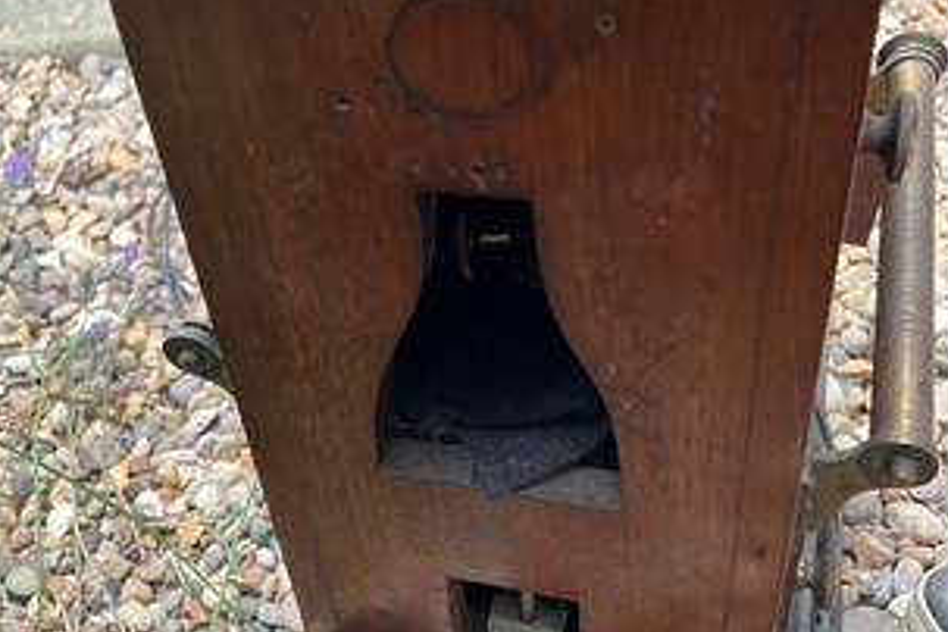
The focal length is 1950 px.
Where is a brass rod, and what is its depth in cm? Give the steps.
Pixel: (908, 267)
Edge pixels: (902, 483), (915, 35)
Size in the image = √((915 - 902)² + (483 - 35)²) = 448 px
Actual size ≈ 20.1 cm
Depth = focal length · actual size / size in the image = 1950 · 20.1 / 448 = 87.5 cm
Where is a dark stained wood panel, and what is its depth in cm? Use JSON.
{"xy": [624, 245], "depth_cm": 69.5}
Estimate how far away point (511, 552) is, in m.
0.83
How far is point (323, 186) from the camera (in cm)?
71.5
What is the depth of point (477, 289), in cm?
87.3
